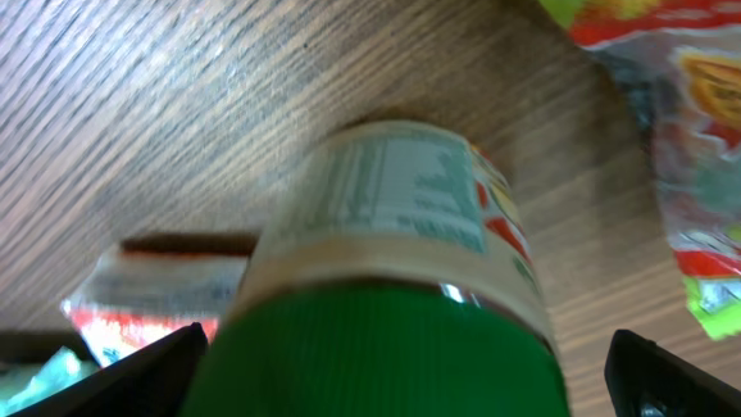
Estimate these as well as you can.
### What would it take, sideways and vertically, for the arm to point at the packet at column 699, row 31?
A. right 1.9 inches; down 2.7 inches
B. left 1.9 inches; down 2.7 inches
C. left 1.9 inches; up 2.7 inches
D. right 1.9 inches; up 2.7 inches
D. right 1.9 inches; up 2.7 inches

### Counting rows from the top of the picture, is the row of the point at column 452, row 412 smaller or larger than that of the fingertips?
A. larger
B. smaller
A. larger

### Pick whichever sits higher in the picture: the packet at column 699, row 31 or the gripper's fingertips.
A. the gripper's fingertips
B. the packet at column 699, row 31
B. the packet at column 699, row 31

